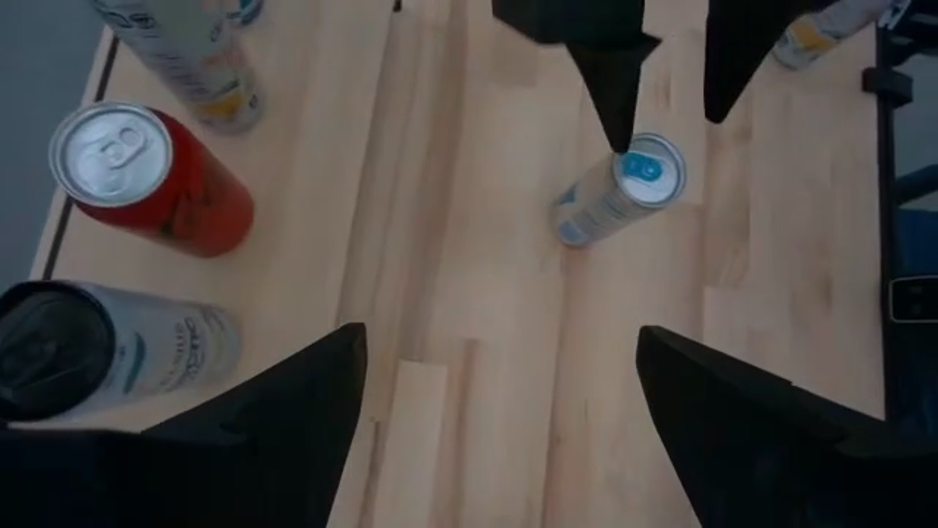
How much is the width of the can at 141,175 in centimetres? Leave out the unit.
=> 6.1
The can at 141,175: how long in centimetres? Leave out the unit.
=> 12.3
